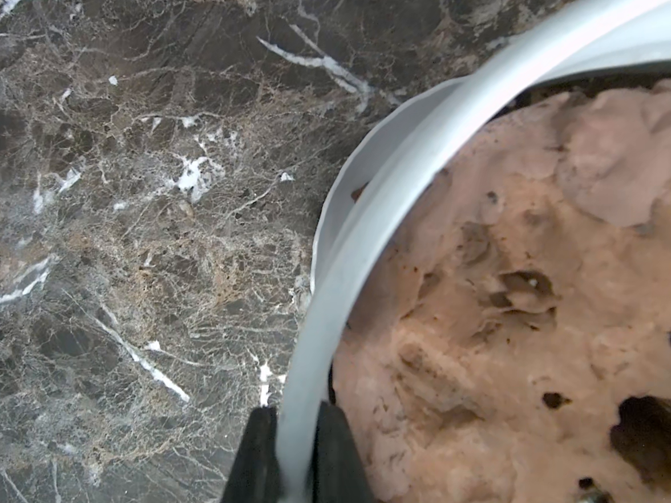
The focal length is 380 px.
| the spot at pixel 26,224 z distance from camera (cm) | 25.6 |
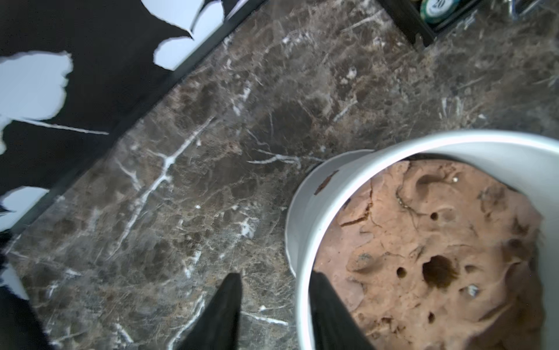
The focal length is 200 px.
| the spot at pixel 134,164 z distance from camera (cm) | 33.0 |
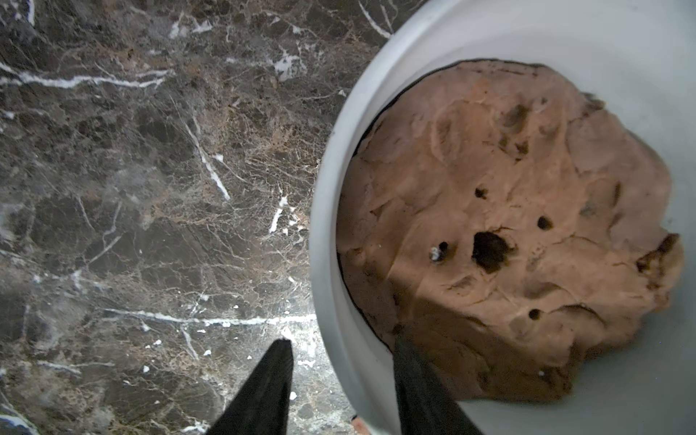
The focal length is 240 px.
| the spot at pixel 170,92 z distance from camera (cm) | 25.2 |
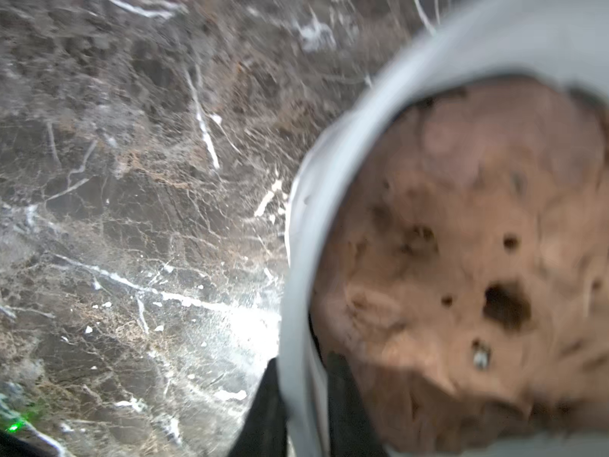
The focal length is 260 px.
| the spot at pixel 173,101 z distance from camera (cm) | 23.1 |
